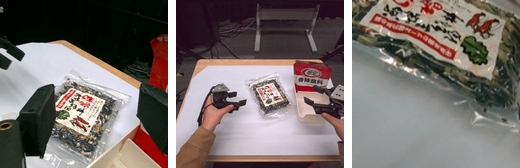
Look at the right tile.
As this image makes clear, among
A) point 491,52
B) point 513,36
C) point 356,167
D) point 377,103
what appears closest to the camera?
point 356,167

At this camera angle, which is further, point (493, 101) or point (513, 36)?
point (513, 36)

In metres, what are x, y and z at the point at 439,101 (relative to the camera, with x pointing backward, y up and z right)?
(-0.216, -0.014, 0.002)

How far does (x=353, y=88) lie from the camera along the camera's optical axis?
0.198 metres

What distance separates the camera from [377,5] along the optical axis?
0.240 metres

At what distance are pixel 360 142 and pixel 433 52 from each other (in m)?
0.095

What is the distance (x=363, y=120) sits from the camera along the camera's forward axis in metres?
0.184

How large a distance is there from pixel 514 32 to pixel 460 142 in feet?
0.460

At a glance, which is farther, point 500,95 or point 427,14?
point 427,14

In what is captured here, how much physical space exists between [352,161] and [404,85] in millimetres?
75

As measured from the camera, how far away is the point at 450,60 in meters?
0.223

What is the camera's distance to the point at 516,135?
21.8 cm

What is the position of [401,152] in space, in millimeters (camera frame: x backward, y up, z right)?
(-179, -47, -24)

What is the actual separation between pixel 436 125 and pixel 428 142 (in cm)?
1.6

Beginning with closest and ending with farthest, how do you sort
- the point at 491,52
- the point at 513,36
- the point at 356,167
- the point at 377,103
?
the point at 356,167 < the point at 377,103 < the point at 491,52 < the point at 513,36

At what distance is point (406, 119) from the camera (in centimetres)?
19.5

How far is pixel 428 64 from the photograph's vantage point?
0.695 feet

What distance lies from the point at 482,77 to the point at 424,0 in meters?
0.102

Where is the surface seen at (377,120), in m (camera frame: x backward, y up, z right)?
(-0.188, -0.026, -0.042)

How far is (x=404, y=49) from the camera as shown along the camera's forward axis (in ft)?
0.699

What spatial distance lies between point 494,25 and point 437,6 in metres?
0.062

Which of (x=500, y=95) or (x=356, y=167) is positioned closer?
(x=356, y=167)

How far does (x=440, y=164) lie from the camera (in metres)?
0.182
